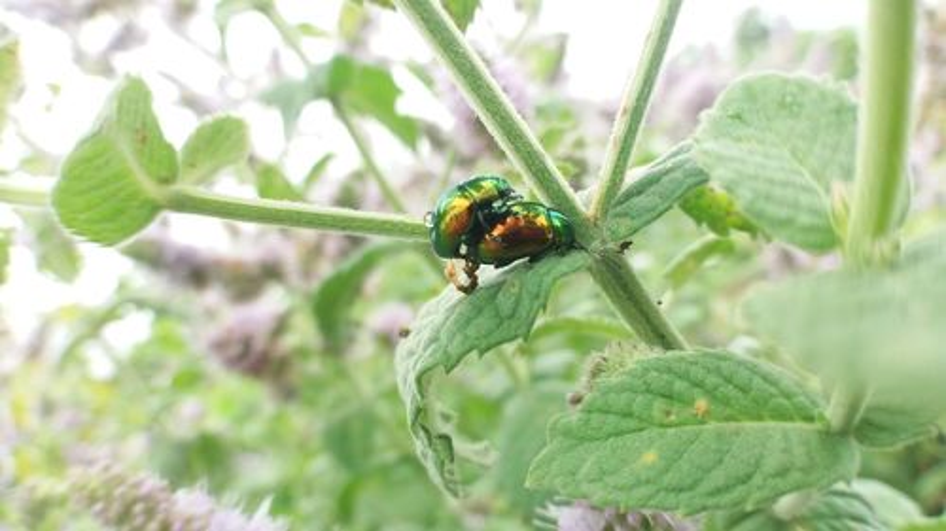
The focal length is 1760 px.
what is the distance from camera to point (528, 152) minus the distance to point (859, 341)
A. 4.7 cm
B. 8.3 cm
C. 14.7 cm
A
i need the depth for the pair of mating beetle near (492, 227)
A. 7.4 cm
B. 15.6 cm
B
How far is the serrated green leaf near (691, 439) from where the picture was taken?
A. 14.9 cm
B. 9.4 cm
A
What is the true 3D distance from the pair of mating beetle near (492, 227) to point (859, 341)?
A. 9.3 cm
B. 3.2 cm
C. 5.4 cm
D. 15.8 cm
C
